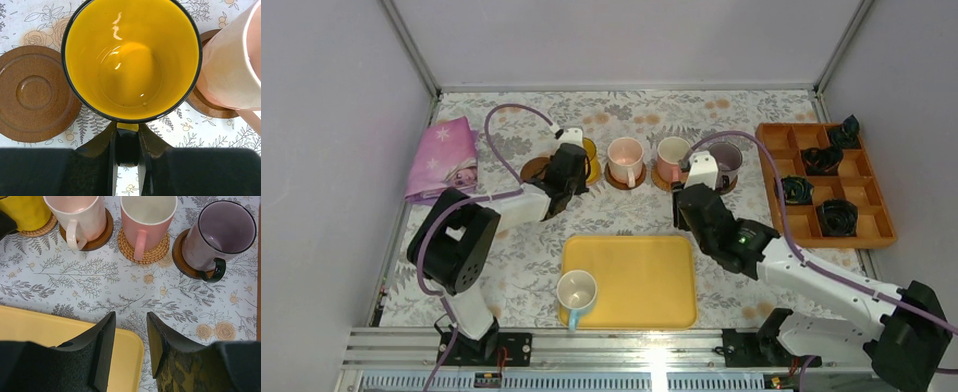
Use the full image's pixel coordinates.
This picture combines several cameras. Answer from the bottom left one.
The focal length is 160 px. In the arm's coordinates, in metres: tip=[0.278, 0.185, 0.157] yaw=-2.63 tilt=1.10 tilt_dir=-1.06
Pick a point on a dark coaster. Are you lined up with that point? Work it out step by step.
Dark coaster: pixel (102, 234)
Spot straight below the gripper: (131, 323)
Error right in the picture ≈ -0.060 m
Error up in the picture ≈ 0.171 m
Picture right, in the arm's axes = (cos(yaw), sin(yaw)) = (cos(-2.63), sin(-2.63)) = (-0.872, -0.490)
Picture up, in the arm's axes = (-sin(yaw), cos(yaw)) = (0.490, -0.872)
Move = error right * picture right + error up * picture up = -0.060 * (-0.872, -0.490) + 0.171 * (0.490, -0.872) = (0.136, -0.120) m
New position = tip + move = (0.278, 0.185) + (0.136, -0.120) = (0.414, 0.065) m
Length of the move = sqrt(0.136^2 + (-0.120)^2) = 0.181 m
Lined up (within 0.02 m)? 0.181 >= 0.02, so no
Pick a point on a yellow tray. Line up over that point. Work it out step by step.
Yellow tray: pixel (41, 322)
Spot straight below the gripper: (131, 323)
Error right in the picture ≈ -0.166 m
Error up in the picture ≈ 0.000 m
Picture right, in the arm's axes = (cos(yaw), sin(yaw)) = (cos(-2.63), sin(-2.63)) = (-0.872, -0.490)
Picture up, in the arm's axes = (-sin(yaw), cos(yaw)) = (0.490, -0.872)
Move = error right * picture right + error up * picture up = -0.166 * (-0.872, -0.490) + 0.000 * (0.490, -0.872) = (0.145, 0.081) m
New position = tip + move = (0.278, 0.185) + (0.145, 0.081) = (0.423, 0.266) m
Length of the move = sqrt(0.145^2 + 0.081^2) = 0.166 m
Lined up before moving (within 0.02 m)? 0.166 >= 0.02, so no
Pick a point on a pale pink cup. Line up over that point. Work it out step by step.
Pale pink cup: pixel (77, 216)
Spot straight below the gripper: (131, 323)
Error right in the picture ≈ -0.081 m
Error up in the picture ≈ 0.152 m
Picture right, in the arm's axes = (cos(yaw), sin(yaw)) = (cos(-2.63), sin(-2.63)) = (-0.872, -0.490)
Picture up, in the arm's axes = (-sin(yaw), cos(yaw)) = (0.490, -0.872)
Move = error right * picture right + error up * picture up = -0.081 * (-0.872, -0.490) + 0.152 * (0.490, -0.872) = (0.145, -0.093) m
New position = tip + move = (0.278, 0.185) + (0.145, -0.093) = (0.423, 0.092) m
Length of the move = sqrt(0.145^2 + (-0.093)^2) = 0.172 m
Lined up before moving (within 0.02 m)? 0.172 >= 0.02, so no
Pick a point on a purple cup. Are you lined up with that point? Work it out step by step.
Purple cup: pixel (226, 229)
Spot straight below the gripper: (131, 323)
Error right in the picture ≈ 0.166 m
Error up in the picture ≈ 0.160 m
Picture right, in the arm's axes = (cos(yaw), sin(yaw)) = (cos(-2.63), sin(-2.63)) = (-0.872, -0.490)
Picture up, in the arm's axes = (-sin(yaw), cos(yaw)) = (0.490, -0.872)
Move = error right * picture right + error up * picture up = 0.166 * (-0.872, -0.490) + 0.160 * (0.490, -0.872) = (-0.066, -0.221) m
New position = tip + move = (0.278, 0.185) + (-0.066, -0.221) = (0.212, -0.036) m
Length of the move = sqrt((-0.066)^2 + (-0.221)^2) = 0.231 m
Lined up (within 0.02 m)? 0.231 >= 0.02, so no
